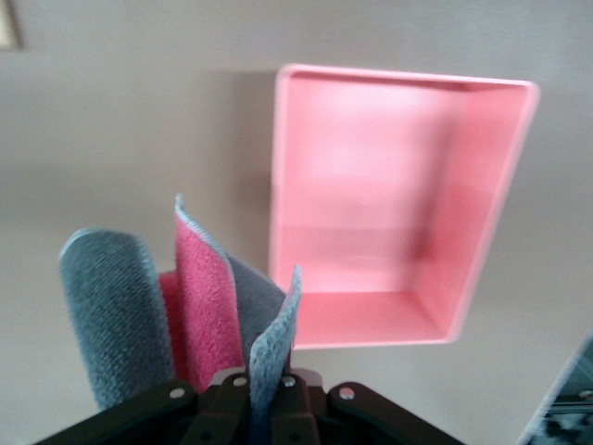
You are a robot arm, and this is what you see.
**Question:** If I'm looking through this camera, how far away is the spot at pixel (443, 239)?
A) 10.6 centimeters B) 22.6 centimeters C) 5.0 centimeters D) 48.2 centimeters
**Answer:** D

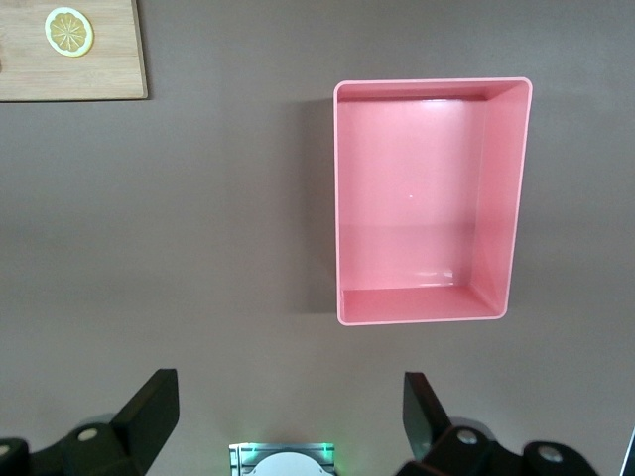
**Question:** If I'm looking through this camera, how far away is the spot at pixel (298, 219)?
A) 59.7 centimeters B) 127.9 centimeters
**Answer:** A

